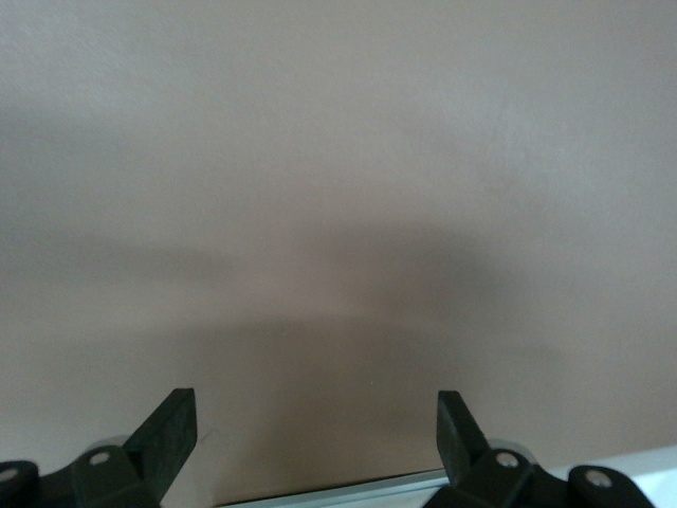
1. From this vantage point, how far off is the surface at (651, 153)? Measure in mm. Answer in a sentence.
In camera coordinates, the surface at (651, 153) has a depth of 371mm.
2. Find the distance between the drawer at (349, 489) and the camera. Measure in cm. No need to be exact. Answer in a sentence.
Looking through the camera, the drawer at (349, 489) is about 41cm away.
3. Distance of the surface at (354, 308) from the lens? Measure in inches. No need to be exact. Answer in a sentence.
From the viewpoint of this photo, the surface at (354, 308) is 14in away.
